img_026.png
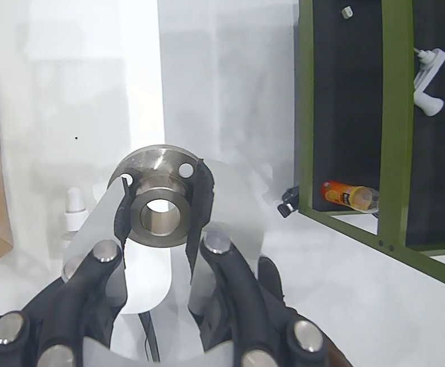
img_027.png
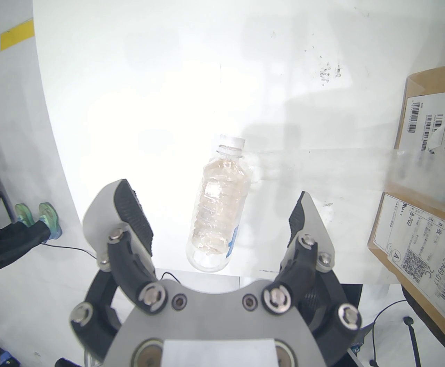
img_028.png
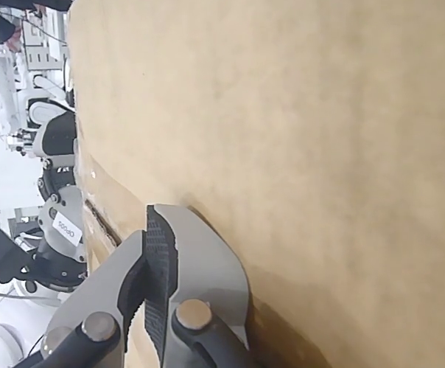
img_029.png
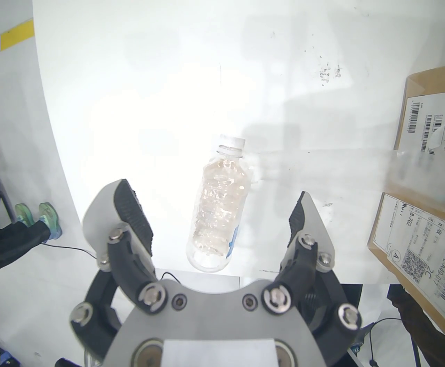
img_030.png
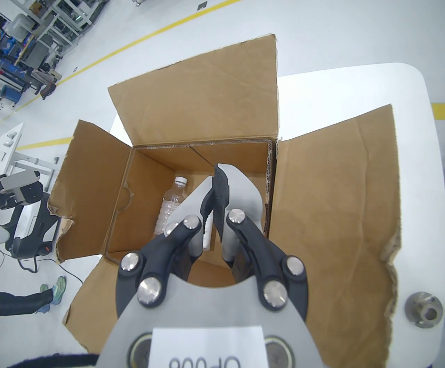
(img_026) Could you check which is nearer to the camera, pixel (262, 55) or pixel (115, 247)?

pixel (115, 247)

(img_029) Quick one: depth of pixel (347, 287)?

0.608m

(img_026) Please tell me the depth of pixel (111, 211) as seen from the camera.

0.100m

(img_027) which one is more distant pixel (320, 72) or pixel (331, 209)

pixel (331, 209)

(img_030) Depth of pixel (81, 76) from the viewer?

2.651m

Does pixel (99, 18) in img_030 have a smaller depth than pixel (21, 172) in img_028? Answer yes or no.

yes

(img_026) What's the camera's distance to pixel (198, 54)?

0.845m

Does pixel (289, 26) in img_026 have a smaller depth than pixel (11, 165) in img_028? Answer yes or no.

yes

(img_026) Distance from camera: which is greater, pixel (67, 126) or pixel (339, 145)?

pixel (339, 145)

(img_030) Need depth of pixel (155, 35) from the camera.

2.025m

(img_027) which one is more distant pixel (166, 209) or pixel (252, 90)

pixel (166, 209)

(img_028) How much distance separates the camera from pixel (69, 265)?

0.316m

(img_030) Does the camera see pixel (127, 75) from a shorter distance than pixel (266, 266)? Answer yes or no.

no

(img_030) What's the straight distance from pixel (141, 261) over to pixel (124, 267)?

0.007m

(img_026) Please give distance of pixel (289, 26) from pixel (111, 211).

0.975m

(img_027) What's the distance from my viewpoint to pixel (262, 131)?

0.216m

